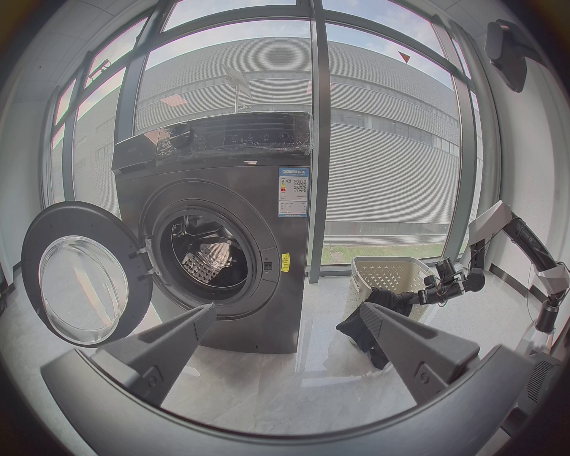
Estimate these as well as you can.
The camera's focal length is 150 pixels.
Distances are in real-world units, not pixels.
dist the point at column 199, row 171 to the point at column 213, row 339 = 24.5 inches.
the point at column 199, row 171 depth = 12.5 inches.
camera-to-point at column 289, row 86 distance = 30.4 inches.
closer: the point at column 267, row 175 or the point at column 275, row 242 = The point at column 267, row 175.
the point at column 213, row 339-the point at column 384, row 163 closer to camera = The point at column 213, row 339.
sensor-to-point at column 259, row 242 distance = 15.1 inches.
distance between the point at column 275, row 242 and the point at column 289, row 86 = 40.2 inches.
